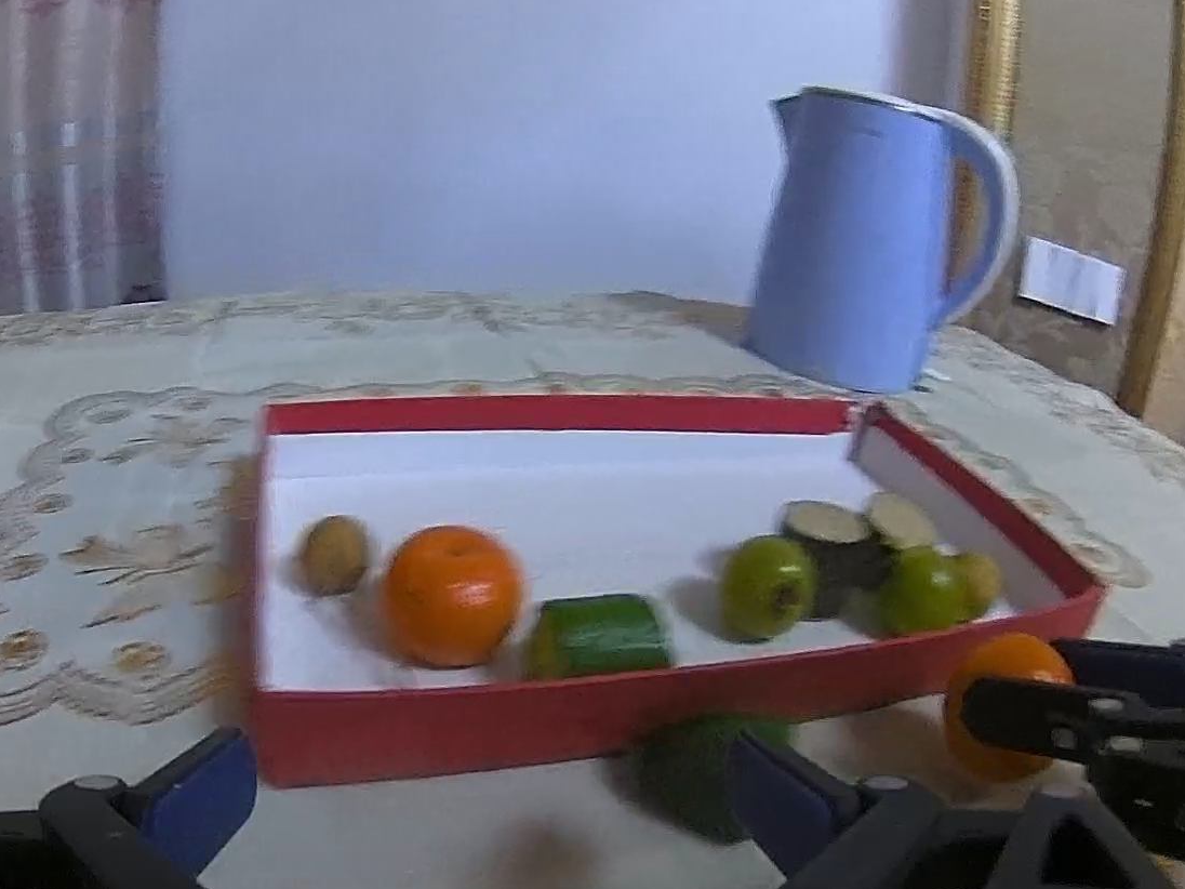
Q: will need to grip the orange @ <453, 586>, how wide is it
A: 4.1 cm.
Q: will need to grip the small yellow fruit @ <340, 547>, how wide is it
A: 2.4 cm.
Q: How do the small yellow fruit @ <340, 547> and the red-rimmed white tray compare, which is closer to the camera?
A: The small yellow fruit.
